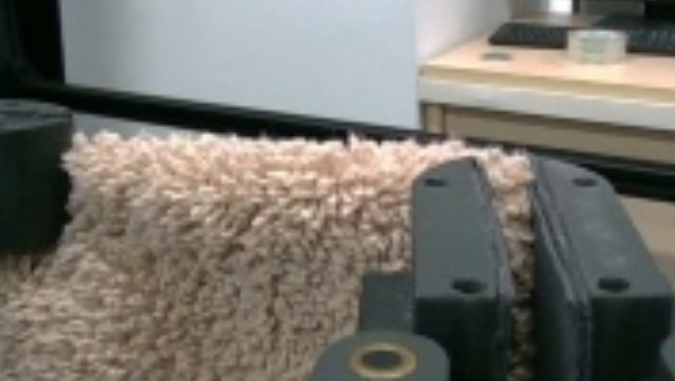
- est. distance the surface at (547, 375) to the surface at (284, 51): 1.483 meters
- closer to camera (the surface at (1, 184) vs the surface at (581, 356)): the surface at (581, 356)
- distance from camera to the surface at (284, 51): 1.540 meters
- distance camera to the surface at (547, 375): 0.088 meters
